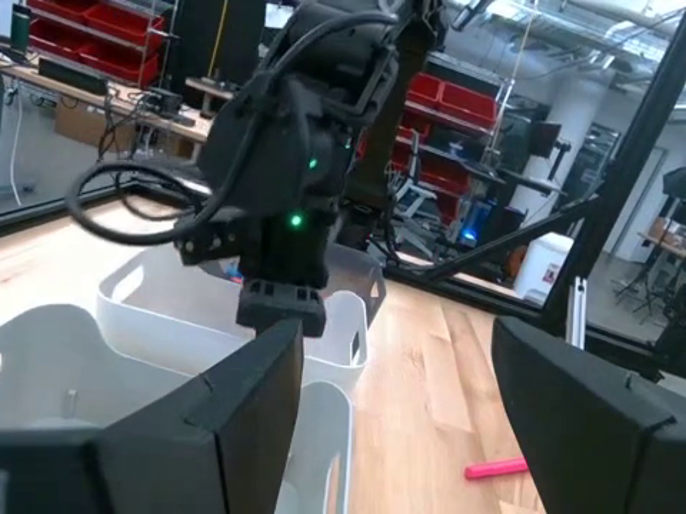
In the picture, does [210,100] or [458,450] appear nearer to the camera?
[458,450]

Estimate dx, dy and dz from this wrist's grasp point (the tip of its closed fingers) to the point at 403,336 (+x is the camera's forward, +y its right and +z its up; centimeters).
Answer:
(47.6, 6.3, -8.1)

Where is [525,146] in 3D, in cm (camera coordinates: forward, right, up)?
(413.7, 165.5, 100.4)

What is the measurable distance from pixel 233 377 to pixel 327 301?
37.0cm

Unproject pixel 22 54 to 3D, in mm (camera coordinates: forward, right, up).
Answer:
(2169, -1472, 929)

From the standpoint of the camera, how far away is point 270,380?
0.079 meters

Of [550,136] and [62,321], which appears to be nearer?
[62,321]

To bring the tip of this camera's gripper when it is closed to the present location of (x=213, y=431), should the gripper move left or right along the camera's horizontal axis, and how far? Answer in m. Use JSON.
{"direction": "left", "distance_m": 0.030}

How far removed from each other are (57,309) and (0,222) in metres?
0.331

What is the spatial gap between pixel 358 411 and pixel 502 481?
0.134 meters

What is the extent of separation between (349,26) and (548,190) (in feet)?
13.332

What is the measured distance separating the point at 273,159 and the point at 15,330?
16.5 centimetres

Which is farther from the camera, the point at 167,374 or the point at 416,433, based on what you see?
the point at 416,433

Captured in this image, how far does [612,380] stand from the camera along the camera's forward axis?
0.070m

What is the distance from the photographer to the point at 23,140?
3602mm

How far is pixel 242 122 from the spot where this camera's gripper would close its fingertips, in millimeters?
190

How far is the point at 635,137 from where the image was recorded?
669mm

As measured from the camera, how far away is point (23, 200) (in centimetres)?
266.6

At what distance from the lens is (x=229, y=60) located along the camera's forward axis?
190.77 inches

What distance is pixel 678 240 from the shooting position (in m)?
4.646

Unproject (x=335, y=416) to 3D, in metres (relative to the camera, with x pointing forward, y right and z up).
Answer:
(0.278, -0.004, -0.096)

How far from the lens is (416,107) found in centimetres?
451.0

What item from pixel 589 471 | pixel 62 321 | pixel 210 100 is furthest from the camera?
pixel 210 100

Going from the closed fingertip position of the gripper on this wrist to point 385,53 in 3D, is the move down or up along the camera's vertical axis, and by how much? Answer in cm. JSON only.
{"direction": "up", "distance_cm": 15.4}

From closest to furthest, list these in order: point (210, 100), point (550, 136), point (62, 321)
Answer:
point (62, 321) → point (550, 136) → point (210, 100)

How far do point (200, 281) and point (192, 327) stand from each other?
0.448 feet

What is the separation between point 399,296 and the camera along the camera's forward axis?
711 mm
